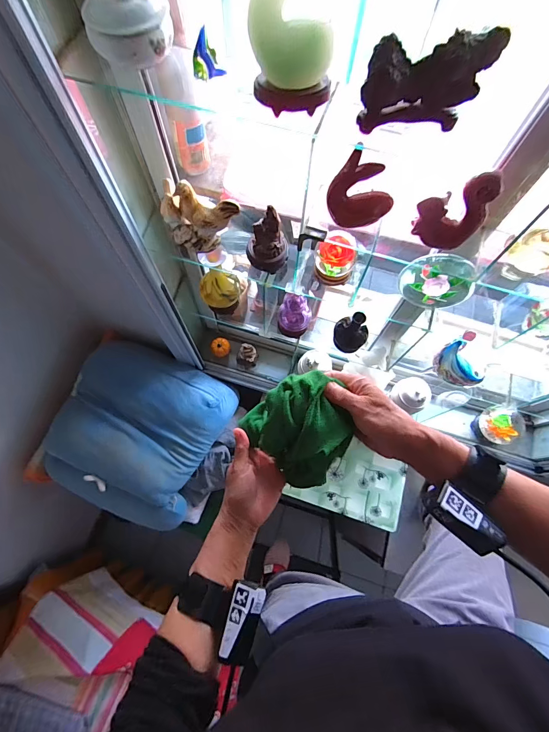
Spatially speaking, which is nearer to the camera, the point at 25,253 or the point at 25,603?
the point at 25,253

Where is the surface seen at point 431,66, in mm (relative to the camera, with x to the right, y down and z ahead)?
(148, -283, 318)

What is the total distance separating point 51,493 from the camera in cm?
128.7

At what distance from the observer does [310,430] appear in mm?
372

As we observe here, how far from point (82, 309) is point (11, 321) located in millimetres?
204

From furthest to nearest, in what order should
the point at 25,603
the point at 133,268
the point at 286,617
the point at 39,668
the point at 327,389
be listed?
the point at 25,603 → the point at 39,668 → the point at 133,268 → the point at 286,617 → the point at 327,389

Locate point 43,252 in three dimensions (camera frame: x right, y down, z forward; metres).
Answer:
(-0.639, -0.315, 0.931)

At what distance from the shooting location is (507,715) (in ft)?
0.604

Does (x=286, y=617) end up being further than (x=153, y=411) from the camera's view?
No

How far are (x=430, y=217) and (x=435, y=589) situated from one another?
1.938ft

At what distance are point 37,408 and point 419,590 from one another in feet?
3.716

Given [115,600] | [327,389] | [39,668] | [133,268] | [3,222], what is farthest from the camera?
[115,600]

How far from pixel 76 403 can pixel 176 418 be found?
1.022 ft

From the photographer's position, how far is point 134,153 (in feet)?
1.861

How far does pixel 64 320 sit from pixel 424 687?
1.191m

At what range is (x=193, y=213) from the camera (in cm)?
56.4

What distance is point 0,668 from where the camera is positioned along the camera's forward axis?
41.28 inches

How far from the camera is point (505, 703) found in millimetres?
190

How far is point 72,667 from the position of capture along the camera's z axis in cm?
102.1

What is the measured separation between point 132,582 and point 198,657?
4.794 ft

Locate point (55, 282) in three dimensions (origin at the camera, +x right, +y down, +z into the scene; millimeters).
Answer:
(-653, -249, 1001)

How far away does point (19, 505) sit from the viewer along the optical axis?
1.101m

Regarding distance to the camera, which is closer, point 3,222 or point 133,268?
point 133,268
